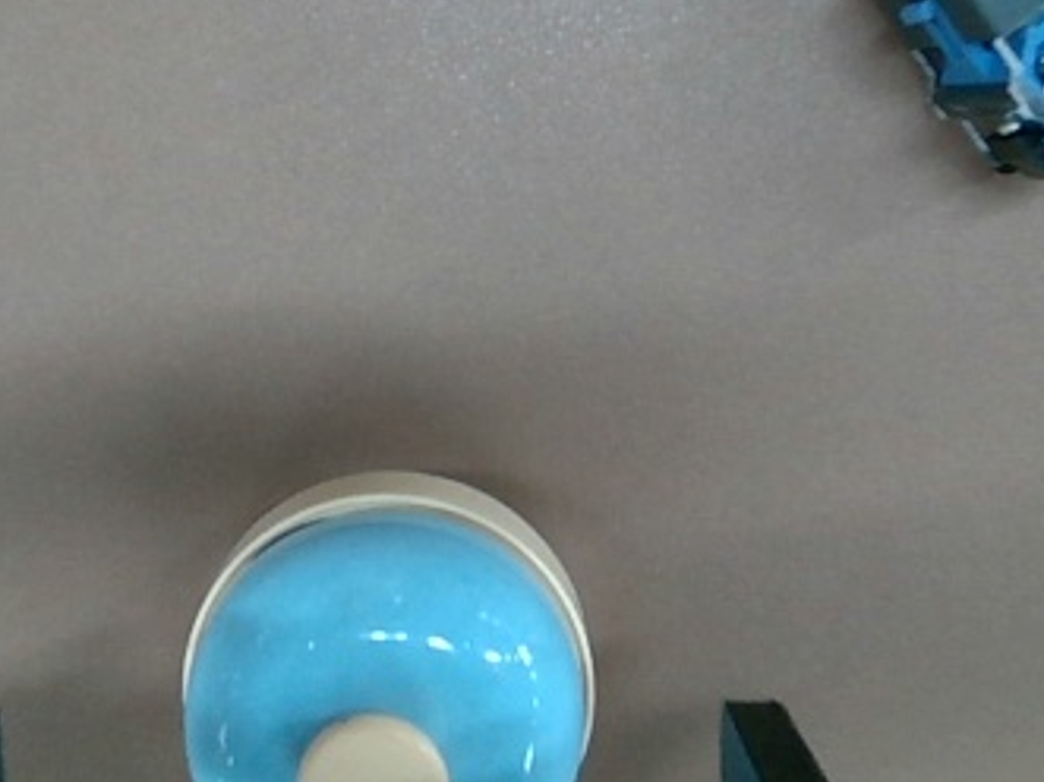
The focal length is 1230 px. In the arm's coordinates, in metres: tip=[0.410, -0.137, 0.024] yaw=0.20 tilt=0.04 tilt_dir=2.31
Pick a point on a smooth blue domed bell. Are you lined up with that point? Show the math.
Smooth blue domed bell: pixel (389, 733)
Going straight down, the gripper lands at: (361, 730)
Error right in the image ≈ 0.004 m
Error up in the image ≈ 0.002 m
Image right, in the arm's axes = (cos(yaw), sin(yaw)) = (cos(0.20), sin(0.20)) = (0.980, 0.199)
Image up, in the arm's axes = (-sin(yaw), cos(yaw)) = (-0.199, 0.980)
Move = error right * image right + error up * image up = 0.004 * (0.980, 0.199) + 0.002 * (-0.199, 0.980) = (0.004, 0.003) m
Target = tip + move = (0.410, -0.137) + (0.004, 0.003) = (0.414, -0.134) m
Length of the move = sqrt(0.004^2 + 0.003^2) = 0.005 m
Lined up (within 0.02 m)? 0.005 < 0.02, so yes
